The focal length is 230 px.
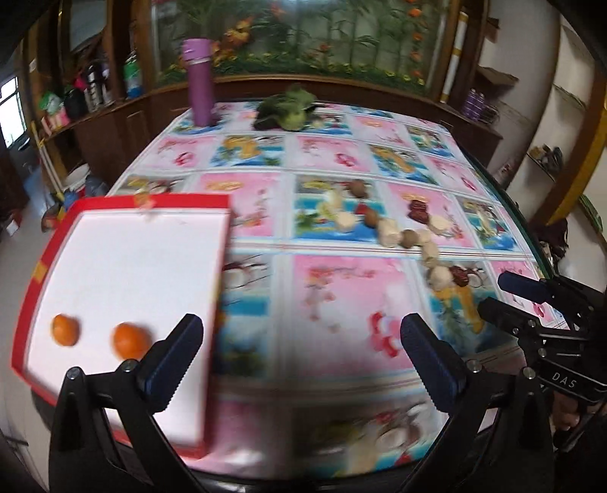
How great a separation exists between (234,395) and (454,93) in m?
1.859

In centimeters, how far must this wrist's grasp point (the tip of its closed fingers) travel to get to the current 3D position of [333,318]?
7.4

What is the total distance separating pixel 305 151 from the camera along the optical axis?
0.375 meters

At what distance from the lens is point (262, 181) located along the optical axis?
310 millimetres

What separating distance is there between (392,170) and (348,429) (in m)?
0.373

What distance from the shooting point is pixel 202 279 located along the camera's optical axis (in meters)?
0.204

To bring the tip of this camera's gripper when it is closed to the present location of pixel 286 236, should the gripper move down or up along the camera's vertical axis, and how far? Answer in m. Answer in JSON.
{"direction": "up", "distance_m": 0.049}

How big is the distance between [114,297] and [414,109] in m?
1.550

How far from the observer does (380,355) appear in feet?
0.570

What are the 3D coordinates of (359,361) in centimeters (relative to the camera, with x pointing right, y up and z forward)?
(4.8, -9.1, 17.0)

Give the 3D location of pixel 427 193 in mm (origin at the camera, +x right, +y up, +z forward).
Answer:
(206, 91, 331)

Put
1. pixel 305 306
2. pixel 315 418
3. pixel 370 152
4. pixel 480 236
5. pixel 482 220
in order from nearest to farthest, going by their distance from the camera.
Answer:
pixel 315 418 < pixel 305 306 < pixel 480 236 < pixel 482 220 < pixel 370 152

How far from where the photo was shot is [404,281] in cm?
22.4

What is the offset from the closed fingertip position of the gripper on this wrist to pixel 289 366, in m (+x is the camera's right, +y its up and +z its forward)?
(-0.009, -0.056, 0.035)

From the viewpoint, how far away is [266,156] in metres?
0.356

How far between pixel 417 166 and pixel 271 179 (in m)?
0.283

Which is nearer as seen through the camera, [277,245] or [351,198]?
[277,245]

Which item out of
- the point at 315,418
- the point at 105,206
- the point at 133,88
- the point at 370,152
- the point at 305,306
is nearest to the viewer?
the point at 315,418

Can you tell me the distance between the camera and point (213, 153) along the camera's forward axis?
14.05 inches

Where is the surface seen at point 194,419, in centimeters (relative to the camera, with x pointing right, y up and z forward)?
(-7.8, -12.5, 12.5)

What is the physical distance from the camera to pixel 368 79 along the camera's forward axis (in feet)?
3.380

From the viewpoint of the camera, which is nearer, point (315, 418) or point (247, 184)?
point (315, 418)

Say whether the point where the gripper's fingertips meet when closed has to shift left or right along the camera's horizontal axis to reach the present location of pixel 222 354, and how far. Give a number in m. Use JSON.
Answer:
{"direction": "left", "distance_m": 0.062}

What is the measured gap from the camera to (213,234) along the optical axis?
24.0cm

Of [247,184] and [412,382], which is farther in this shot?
[247,184]

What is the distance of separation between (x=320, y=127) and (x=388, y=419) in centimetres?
50.9

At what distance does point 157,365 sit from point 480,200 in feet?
1.679
